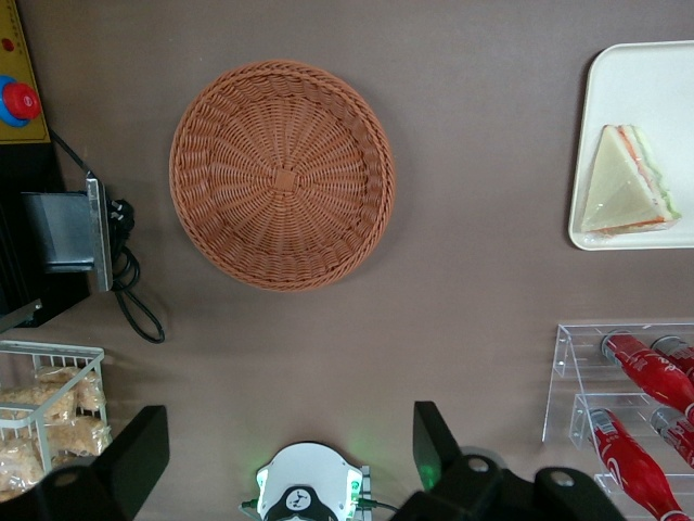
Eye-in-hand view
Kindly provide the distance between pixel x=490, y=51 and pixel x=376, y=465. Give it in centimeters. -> ~67.7 cm
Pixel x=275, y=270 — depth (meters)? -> ~0.605 m
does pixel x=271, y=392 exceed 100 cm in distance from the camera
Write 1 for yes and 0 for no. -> 0
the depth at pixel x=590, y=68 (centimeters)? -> ~53.3 cm
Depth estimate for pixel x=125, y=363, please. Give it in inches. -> ~27.7 in
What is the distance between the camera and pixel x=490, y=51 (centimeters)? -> ~53.3 cm
